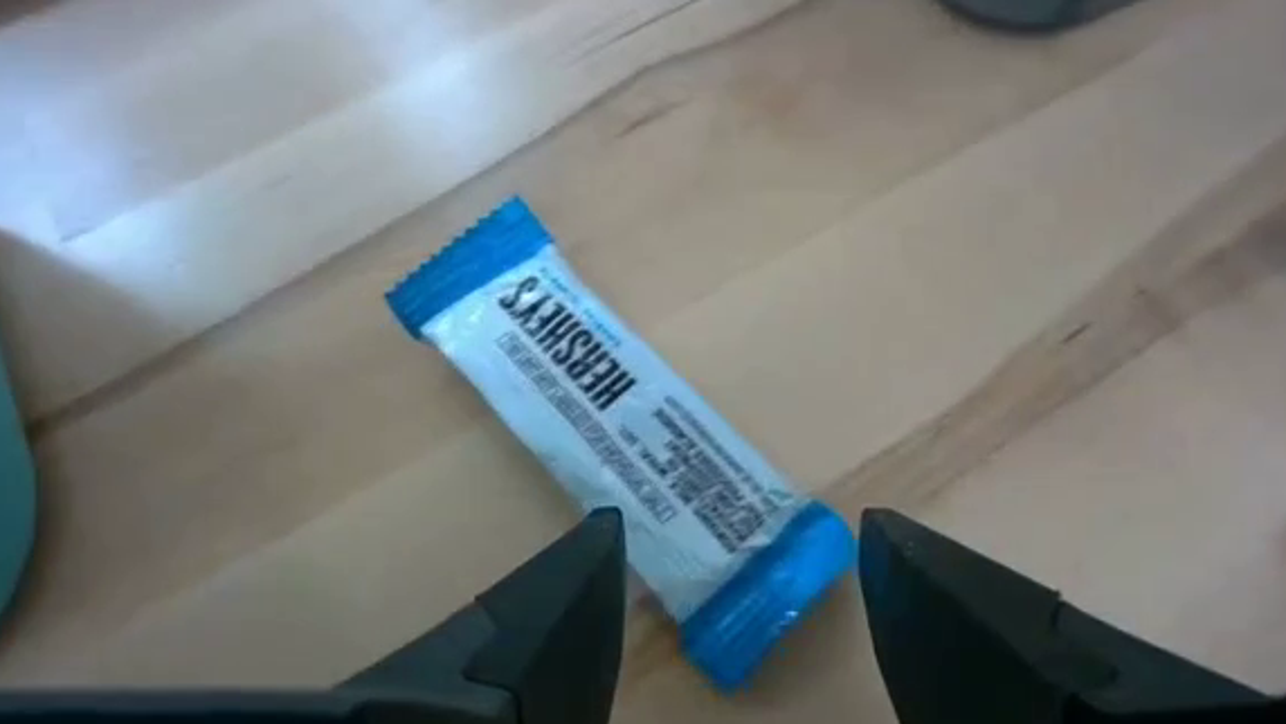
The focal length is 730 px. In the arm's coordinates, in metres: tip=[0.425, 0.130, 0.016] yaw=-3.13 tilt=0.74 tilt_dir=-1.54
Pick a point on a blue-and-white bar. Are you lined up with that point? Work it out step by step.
Blue-and-white bar: at (605, 417)
Spot straight below the gripper: (742, 552)
Gap right in the picture ≈ -0.023 m
Gap up in the picture ≈ 0.023 m
Picture right, in the arm's axes = (cos(yaw), sin(yaw)) = (cos(-3.13), sin(-3.13)) = (-1.000, -0.012)
Picture up, in the arm's axes = (-sin(yaw), cos(yaw)) = (0.012, -1.000)
Move = gap right × picture right + gap up × picture up = -0.023 × (-1.000, -0.012) + 0.023 × (0.012, -1.000) = (0.023, -0.023) m
Target = tip + move = (0.425, 0.130) + (0.023, -0.023) = (0.448, 0.107) m
Length of the move = √(0.023² + (-0.023)²) = 0.033 m
Lined up (within 0.02 m)? 0.033 ≥ 0.02, so no
